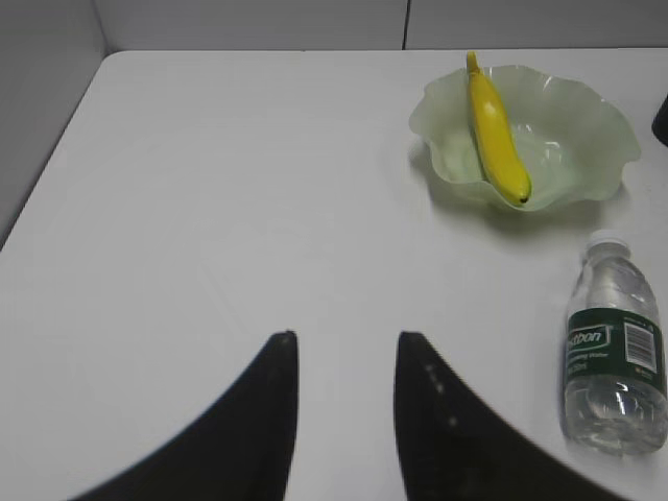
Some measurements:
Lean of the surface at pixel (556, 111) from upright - 32°
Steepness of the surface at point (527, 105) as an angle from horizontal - 58°
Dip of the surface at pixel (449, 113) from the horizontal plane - 60°
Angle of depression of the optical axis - 50°
